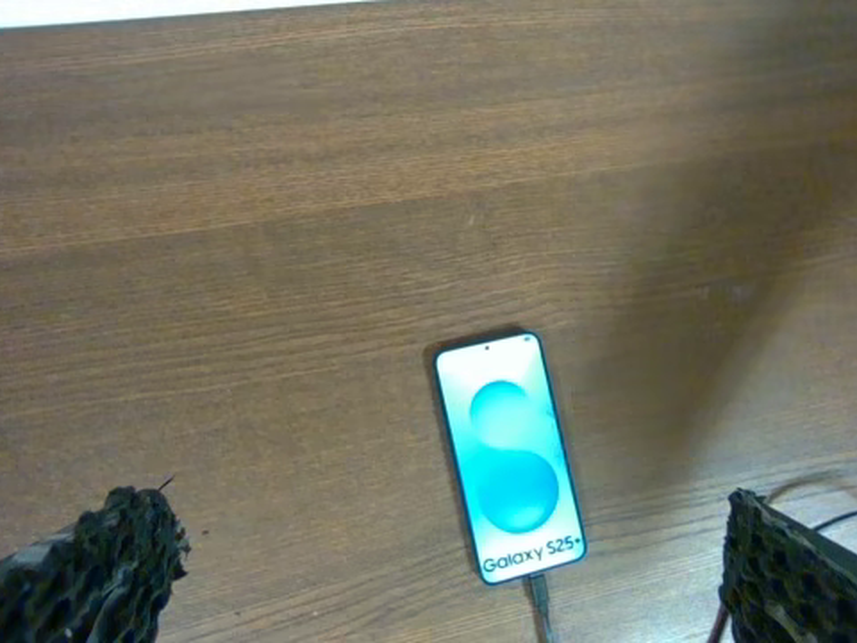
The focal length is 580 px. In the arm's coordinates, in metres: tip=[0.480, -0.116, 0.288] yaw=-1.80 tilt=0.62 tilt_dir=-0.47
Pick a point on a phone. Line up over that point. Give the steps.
Phone: at (499, 400)
Going straight down, the gripper lands at: (384, 434)
Error right in the picture ≈ 0.075 m
Error up in the picture ≈ 0.023 m
Picture right, in the arm's axes = (cos(yaw), sin(yaw)) = (cos(-1.80), sin(-1.80)) = (-0.227, -0.974)
Picture up, in the arm's axes = (-sin(yaw), cos(yaw)) = (0.974, -0.227)
Move = error right × picture right + error up × picture up = 0.075 × (-0.227, -0.974) + 0.023 × (0.974, -0.227) = (0.005, -0.078) m
Target = tip + move = (0.480, -0.116) + (0.005, -0.078) = (0.485, -0.194) m
Length of the move = √(0.005² + (-0.078)²) = 0.078 m
Lined up before moving (within 0.02 m)? 0.078 ≥ 0.02, so no
